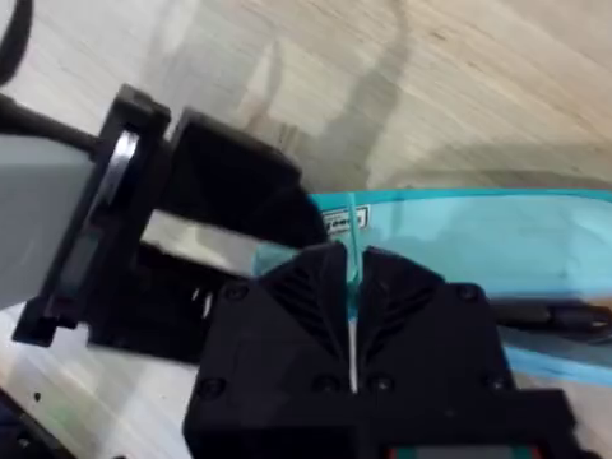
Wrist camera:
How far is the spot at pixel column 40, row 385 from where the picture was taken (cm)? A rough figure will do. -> 42
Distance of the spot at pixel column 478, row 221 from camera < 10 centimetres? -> no
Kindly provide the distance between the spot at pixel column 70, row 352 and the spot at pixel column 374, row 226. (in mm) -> 297
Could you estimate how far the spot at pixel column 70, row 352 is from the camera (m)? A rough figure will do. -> 0.41
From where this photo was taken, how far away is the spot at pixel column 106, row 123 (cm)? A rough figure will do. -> 17
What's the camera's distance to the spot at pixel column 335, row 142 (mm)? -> 320
